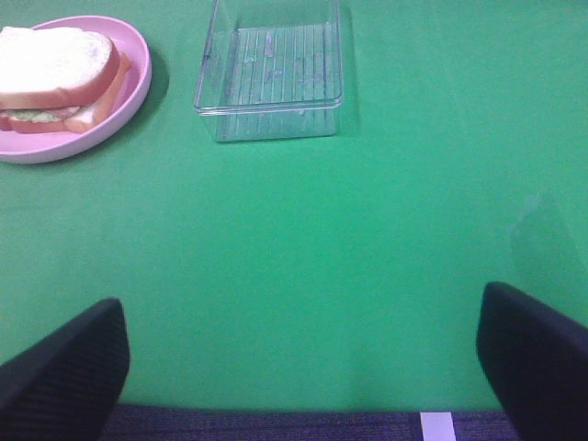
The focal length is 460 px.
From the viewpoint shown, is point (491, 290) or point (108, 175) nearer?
point (491, 290)

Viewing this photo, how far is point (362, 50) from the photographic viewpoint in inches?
19.65

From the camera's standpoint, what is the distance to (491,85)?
45.1 centimetres

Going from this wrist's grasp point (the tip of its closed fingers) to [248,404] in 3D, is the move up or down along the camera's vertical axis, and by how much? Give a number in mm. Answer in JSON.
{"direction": "down", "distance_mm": 103}

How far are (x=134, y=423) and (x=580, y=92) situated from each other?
1.548 feet

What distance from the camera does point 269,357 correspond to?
12.80 inches

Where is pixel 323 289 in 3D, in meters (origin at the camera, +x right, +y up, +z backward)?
(0.023, -0.065, -0.349)

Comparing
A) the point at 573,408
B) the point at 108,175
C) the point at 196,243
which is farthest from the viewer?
the point at 108,175

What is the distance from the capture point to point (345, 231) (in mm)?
376

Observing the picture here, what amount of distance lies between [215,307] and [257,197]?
10.4cm

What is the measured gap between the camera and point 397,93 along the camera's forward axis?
0.46m

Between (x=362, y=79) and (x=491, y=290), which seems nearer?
(x=491, y=290)

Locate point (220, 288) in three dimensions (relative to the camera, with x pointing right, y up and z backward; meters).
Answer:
(-0.058, -0.065, -0.359)

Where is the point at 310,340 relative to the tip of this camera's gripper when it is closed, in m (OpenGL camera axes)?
(0.011, -0.066, -0.209)

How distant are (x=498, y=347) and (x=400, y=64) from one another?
41.8 cm

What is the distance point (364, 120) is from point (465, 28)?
173 mm

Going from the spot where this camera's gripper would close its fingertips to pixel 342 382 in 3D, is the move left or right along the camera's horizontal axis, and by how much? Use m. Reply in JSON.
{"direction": "right", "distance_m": 0.032}

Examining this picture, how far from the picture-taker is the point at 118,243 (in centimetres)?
39.1

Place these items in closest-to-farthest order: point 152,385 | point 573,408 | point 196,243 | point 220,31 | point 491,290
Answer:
point 573,408 → point 491,290 → point 152,385 → point 196,243 → point 220,31

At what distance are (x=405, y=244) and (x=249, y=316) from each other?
134 millimetres

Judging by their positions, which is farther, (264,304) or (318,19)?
(318,19)

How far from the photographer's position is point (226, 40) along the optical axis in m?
0.53

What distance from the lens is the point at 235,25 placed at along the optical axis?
0.55 metres

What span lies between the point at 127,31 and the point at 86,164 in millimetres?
165

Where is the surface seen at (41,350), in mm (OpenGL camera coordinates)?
(-50, -29, -91)

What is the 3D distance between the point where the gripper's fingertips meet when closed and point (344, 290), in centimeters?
23.2

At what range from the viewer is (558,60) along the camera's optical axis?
0.46 metres
